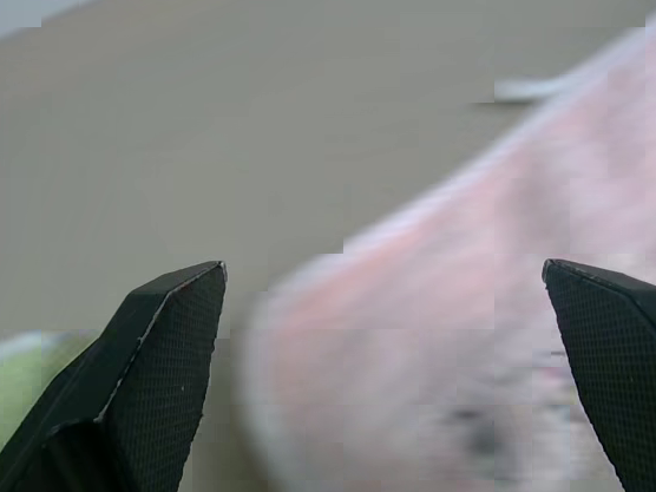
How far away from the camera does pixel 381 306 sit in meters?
0.19

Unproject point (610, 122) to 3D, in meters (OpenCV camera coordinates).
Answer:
(0.139, -0.061, 0.221)

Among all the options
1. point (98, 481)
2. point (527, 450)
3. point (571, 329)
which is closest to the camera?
point (98, 481)

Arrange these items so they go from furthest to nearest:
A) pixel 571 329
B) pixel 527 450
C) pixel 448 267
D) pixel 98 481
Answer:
pixel 448 267 → pixel 527 450 → pixel 571 329 → pixel 98 481

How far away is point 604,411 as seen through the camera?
0.08 metres

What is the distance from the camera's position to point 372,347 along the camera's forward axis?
0.17 meters

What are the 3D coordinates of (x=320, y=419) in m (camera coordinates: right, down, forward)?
(-0.003, 0.060, 0.162)

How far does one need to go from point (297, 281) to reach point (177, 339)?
12.5 cm

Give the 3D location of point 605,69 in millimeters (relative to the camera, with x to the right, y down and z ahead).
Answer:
(156, -99, 251)

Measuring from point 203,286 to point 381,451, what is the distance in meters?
0.09

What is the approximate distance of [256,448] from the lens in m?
0.16

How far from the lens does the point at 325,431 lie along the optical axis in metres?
0.16

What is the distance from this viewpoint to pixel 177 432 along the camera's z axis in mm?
77

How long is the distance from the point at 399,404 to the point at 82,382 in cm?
11.9

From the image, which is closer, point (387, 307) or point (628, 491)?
point (628, 491)

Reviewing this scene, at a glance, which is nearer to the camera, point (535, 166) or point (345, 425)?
point (345, 425)

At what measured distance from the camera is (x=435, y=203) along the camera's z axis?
0.691 feet

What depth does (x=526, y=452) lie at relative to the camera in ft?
0.46

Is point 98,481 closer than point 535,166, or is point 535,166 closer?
point 98,481

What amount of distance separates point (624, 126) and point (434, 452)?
17.9cm

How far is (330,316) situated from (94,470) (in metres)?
0.13

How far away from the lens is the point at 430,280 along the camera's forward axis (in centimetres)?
18.9

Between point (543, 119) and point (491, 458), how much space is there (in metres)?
0.17
